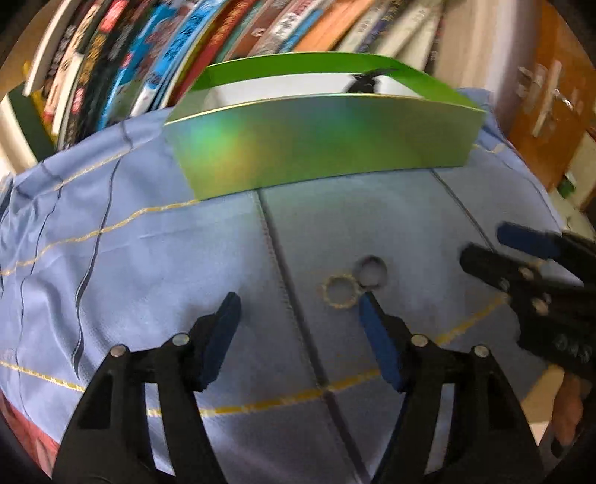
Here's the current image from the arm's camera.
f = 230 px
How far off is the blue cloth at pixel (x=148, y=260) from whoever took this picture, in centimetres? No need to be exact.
14 cm
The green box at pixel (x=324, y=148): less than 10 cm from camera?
no
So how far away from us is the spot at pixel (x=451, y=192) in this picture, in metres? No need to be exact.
0.18 m
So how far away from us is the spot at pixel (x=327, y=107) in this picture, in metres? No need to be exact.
0.13 m
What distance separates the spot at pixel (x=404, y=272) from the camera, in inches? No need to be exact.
5 in
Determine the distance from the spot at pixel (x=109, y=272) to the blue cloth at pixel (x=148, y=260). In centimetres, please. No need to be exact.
4 cm
